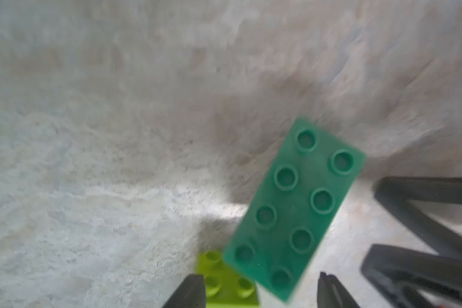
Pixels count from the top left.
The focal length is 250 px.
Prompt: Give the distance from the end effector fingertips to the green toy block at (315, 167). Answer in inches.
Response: 1.8

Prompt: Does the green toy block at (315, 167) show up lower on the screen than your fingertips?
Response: no

